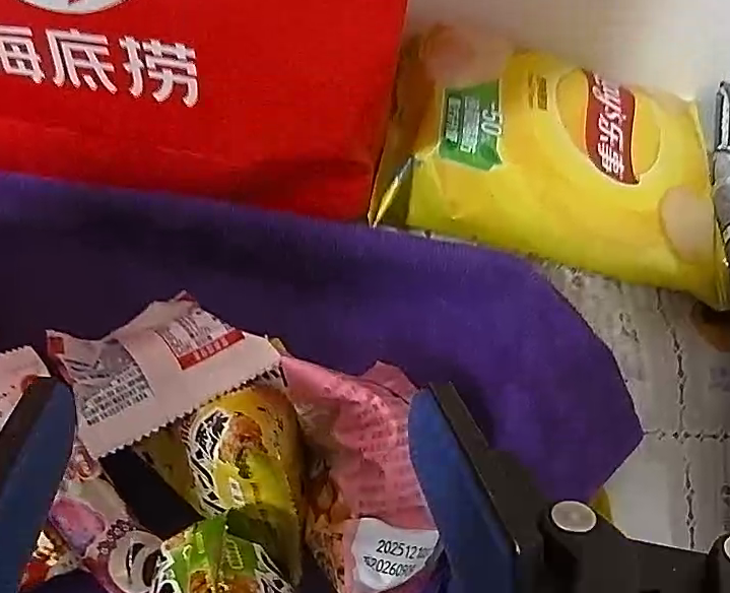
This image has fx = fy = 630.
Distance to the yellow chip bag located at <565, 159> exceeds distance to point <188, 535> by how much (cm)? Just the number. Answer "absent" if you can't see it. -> 10.1
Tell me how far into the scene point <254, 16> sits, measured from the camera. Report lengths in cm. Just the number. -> 17.3
